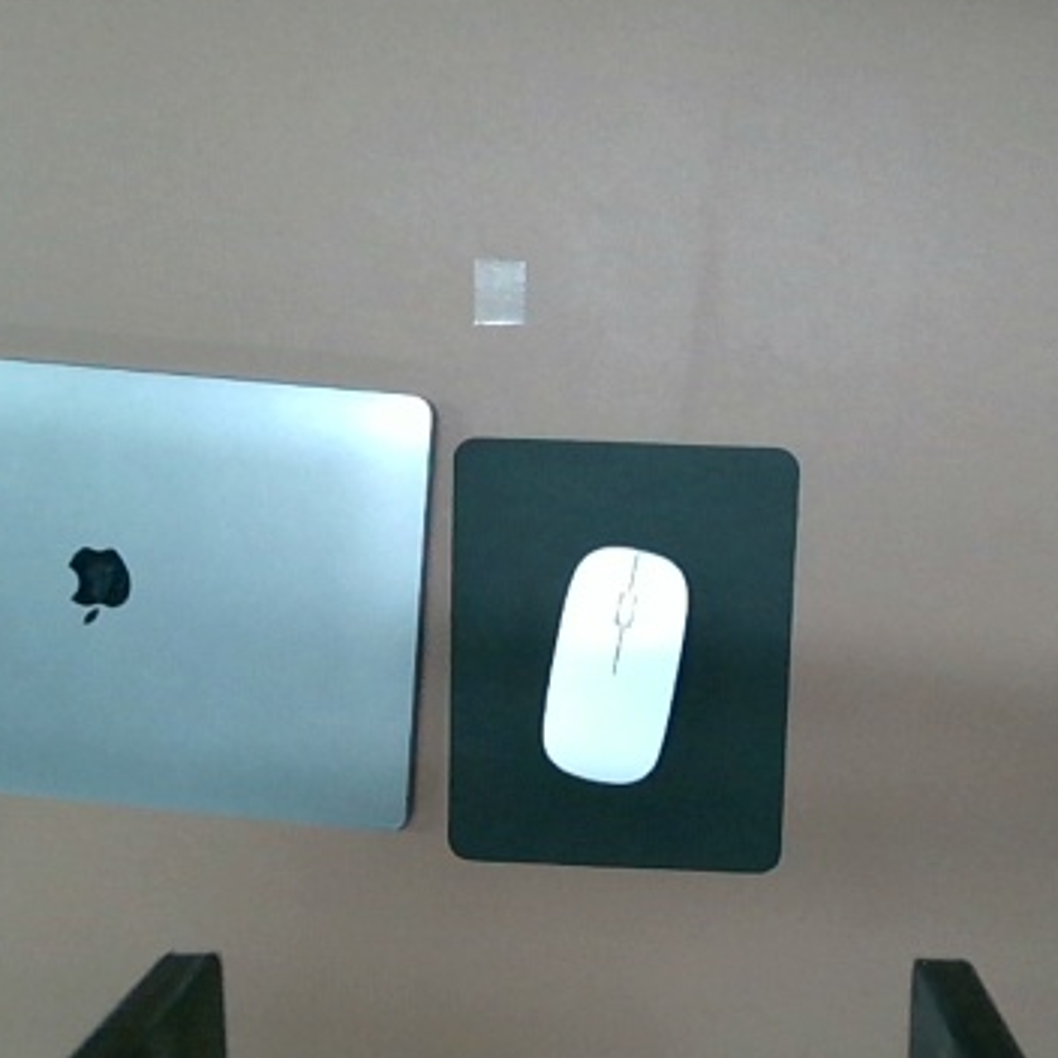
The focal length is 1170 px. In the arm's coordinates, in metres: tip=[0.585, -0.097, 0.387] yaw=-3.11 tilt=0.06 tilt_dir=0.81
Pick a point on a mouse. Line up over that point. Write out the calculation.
Mouse: pixel (623, 614)
Spot straight below the gripper: (660, 567)
Gap right in the image ≈ -0.018 m
Gap up in the image ≈ -0.020 m
Image right, in the arm's axes = (cos(yaw), sin(yaw)) = (cos(-3.11), sin(-3.11)) = (-1.000, -0.032)
Image up, in the arm's axes = (-sin(yaw), cos(yaw)) = (0.032, -1.000)
Move = gap right × image right + gap up × image up = -0.018 × (-1.000, -0.032) + (-0.020) × (0.032, -1.000) = (0.017, 0.021) m
Target = tip + move = (0.585, -0.097) + (0.017, 0.021) = (0.602, -0.076) m
Length of the move = √(0.017² + 0.021²) = 0.027 m
Lined up already (within 0.02 m)? 0.027 ≥ 0.02, so no
